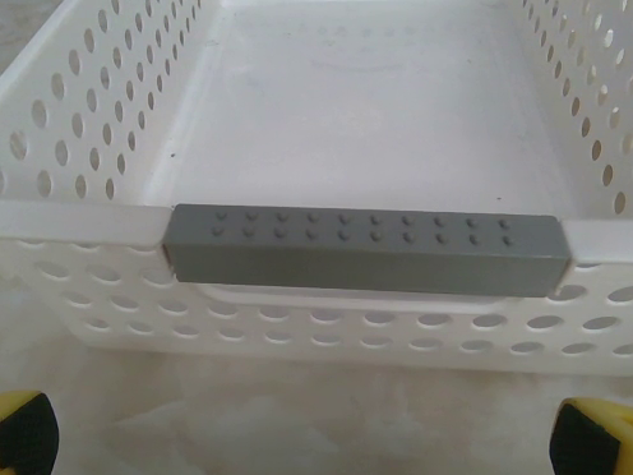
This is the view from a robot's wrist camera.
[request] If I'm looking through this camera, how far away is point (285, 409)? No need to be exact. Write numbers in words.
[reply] One hundred sixty-one millimetres.
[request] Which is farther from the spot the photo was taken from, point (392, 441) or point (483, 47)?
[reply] Point (483, 47).
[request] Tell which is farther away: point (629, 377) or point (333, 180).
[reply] Point (333, 180).
